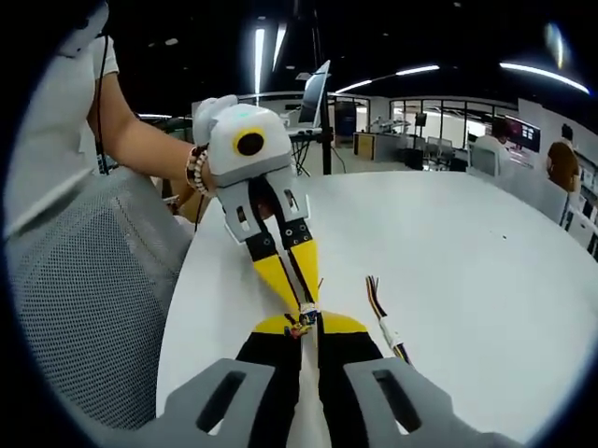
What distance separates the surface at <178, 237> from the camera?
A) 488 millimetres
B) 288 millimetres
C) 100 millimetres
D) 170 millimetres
B
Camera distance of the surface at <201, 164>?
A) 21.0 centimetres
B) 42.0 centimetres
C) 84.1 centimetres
A
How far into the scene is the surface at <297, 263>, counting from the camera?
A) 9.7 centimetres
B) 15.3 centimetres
B
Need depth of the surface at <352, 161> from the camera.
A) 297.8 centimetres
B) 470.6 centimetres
B
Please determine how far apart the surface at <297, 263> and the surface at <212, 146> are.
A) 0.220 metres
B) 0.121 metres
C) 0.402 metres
B
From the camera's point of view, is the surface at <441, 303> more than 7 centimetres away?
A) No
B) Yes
B
